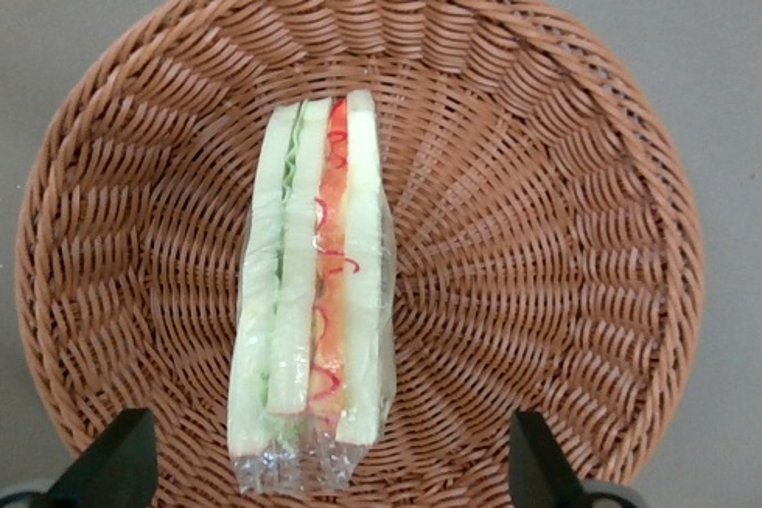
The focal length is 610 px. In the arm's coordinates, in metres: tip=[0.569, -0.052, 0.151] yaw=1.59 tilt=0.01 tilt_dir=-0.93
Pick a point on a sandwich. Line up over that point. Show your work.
Sandwich: at (313, 289)
Spot straight below the gripper: (344, 375)
Gap right in the picture ≈ -0.012 m
Gap up in the picture ≈ 0.023 m
Picture right, in the arm's axes = (cos(yaw), sin(yaw)) = (cos(1.59), sin(1.59)) = (-0.019, 1.000)
Picture up, in the arm's axes = (-sin(yaw), cos(yaw)) = (-1.000, -0.019)
Move = gap right × picture right + gap up × picture up = -0.012 × (-0.019, 1.000) + 0.023 × (-1.000, -0.019) = (-0.023, -0.012) m
Goal = tip + move = (0.569, -0.052) + (-0.023, -0.012) = (0.546, -0.064) m
Length of the move = √((-0.023)² + (-0.012)²) = 0.026 m
Lined up already (within 0.02 m)? 0.026 ≥ 0.02, so no
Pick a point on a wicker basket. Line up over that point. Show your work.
Wicker basket: at (549, 250)
Spot straight below the gripper: (344, 375)
Gap right in the picture ≈ 0.094 m
Gap up in the picture ≈ 0.017 m
Picture right, in the arm's axes = (cos(yaw), sin(yaw)) = (cos(1.59), sin(1.59)) = (-0.019, 1.000)
Picture up, in the arm's axes = (-sin(yaw), cos(yaw)) = (-1.000, -0.019)
Move = gap right × picture right + gap up × picture up = 0.094 × (-0.019, 1.000) + 0.017 × (-1.000, -0.019) = (-0.019, 0.094) m
Goal = tip + move = (0.569, -0.052) + (-0.019, 0.094) = (0.550, 0.042) m
Length of the move = √((-0.019)² + 0.094²) = 0.096 m
Lined up already (within 0.02 m)? 0.096 ≥ 0.02, so no
